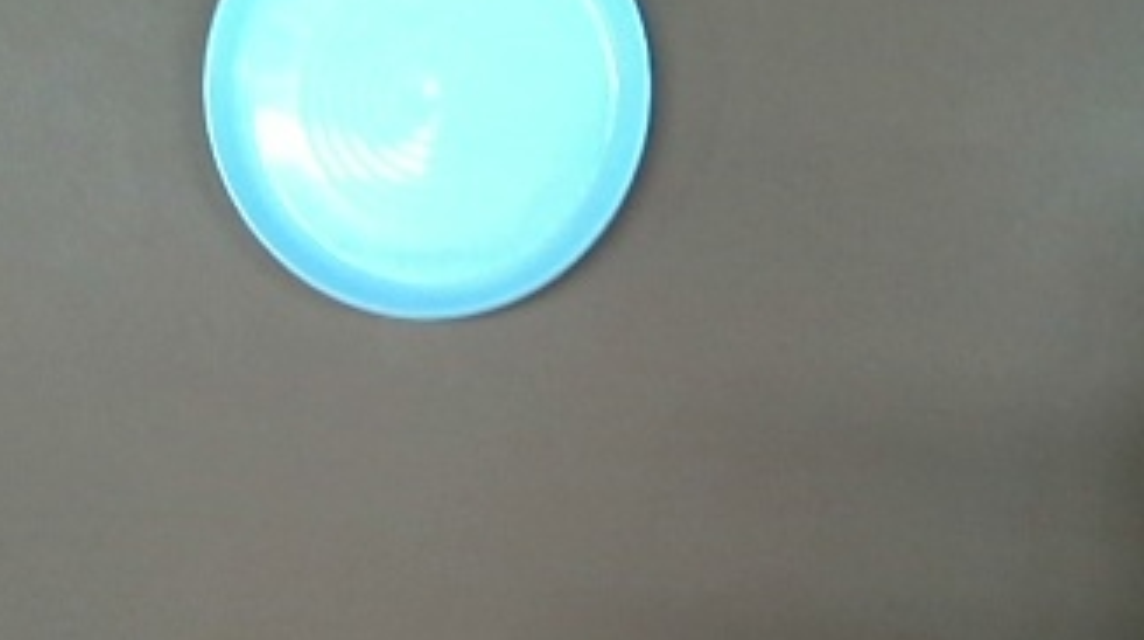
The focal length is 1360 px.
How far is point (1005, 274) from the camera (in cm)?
57.8
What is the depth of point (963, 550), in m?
0.600
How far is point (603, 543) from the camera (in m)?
0.607
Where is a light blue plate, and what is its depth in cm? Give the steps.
Position in the image: (428, 57)
Edge pixels: (204, 85), (648, 85)
Apparent size = 648 - 204 = 444 px
Actual size ≈ 18.5 cm
Distance from the camera = focal length · actual size / apparent size = 1360 · 18.5 / 444 = 56.7 cm
